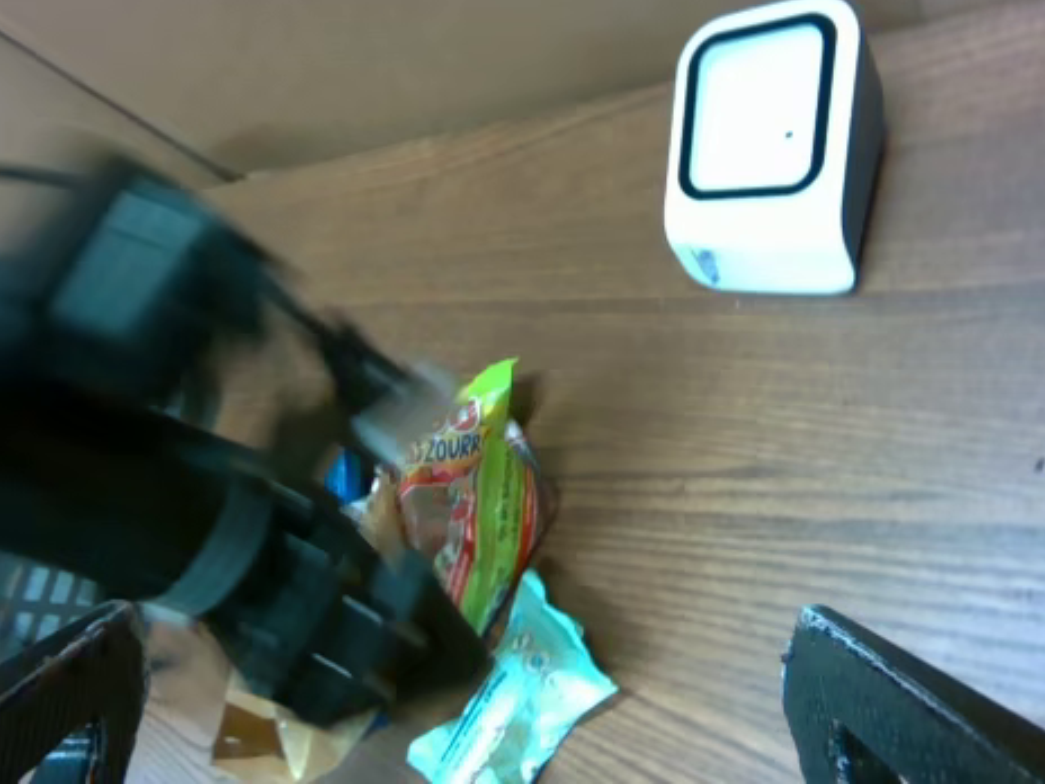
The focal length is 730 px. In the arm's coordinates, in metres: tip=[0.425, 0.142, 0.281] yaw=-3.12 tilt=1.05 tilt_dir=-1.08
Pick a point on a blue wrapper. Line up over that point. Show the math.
Blue wrapper: at (546, 686)
Where the gripper would land: (894, 704)
Error right in the picture ≈ -0.155 m
Error up in the picture ≈ 0.010 m
Picture right, in the arm's axes = (cos(yaw), sin(yaw)) = (cos(-3.12), sin(-3.12)) = (-1.000, -0.022)
Picture up, in the arm's axes = (-sin(yaw), cos(yaw)) = (0.022, -1.000)
Move = error right * picture right + error up * picture up = -0.155 * (-1.000, -0.022) + 0.010 * (0.022, -1.000) = (0.155, -0.007) m
Goal = tip + move = (0.425, 0.142) + (0.155, -0.007) = (0.580, 0.135) m
Length of the move = sqrt(0.155^2 + (-0.007)^2) = 0.155 m
Lined up before the move (within 0.02 m)? 0.155 >= 0.02, so no
